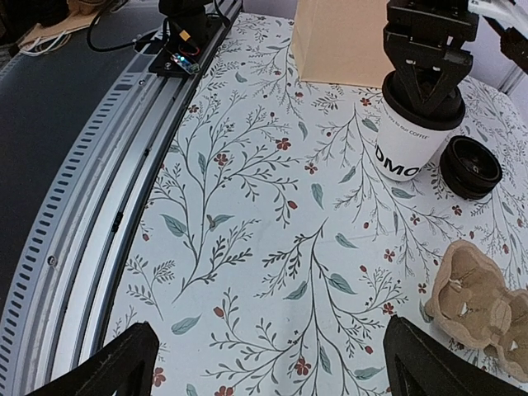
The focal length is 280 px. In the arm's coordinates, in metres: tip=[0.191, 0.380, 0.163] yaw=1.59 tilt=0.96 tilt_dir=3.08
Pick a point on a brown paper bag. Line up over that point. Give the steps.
Brown paper bag: pixel (338, 33)
Spot straight below the gripper: (250, 340)
Gap right in the image ≈ 0.112 m
Gap up in the image ≈ 0.350 m
Image right, in the arm's axes = (cos(yaw), sin(yaw)) = (cos(1.59), sin(1.59)) = (-0.019, 1.000)
Image up, in the arm's axes = (-sin(yaw), cos(yaw)) = (-1.000, -0.019)
Move = gap right × image right + gap up × image up = 0.112 × (-0.019, 1.000) + 0.350 × (-1.000, -0.019) = (-0.352, 0.105) m
Goal = tip + move = (0.191, 0.380) + (-0.352, 0.105) = (-0.161, 0.485) m
Distance to move = √((-0.352)² + 0.105²) = 0.367 m
Lined up before moving (within 0.02 m)? 0.367 ≥ 0.02, so no
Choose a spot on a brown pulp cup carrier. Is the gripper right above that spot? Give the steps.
Brown pulp cup carrier: pixel (472, 304)
Spot straight below the gripper: (250, 340)
Gap right in the image ≈ 0.250 m
Gap up in the image ≈ 0.006 m
Image right, in the arm's axes = (cos(yaw), sin(yaw)) = (cos(1.59), sin(1.59)) = (-0.019, 1.000)
Image up, in the arm's axes = (-sin(yaw), cos(yaw)) = (-1.000, -0.019)
Move = gap right × image right + gap up × image up = 0.250 × (-0.019, 1.000) + 0.006 × (-1.000, -0.019) = (-0.011, 0.250) m
Goal = tip + move = (0.191, 0.380) + (-0.011, 0.250) = (0.180, 0.630) m
Distance to move = √((-0.011)² + 0.250²) = 0.250 m
Lined up (within 0.02 m)? 0.250 ≥ 0.02, so no
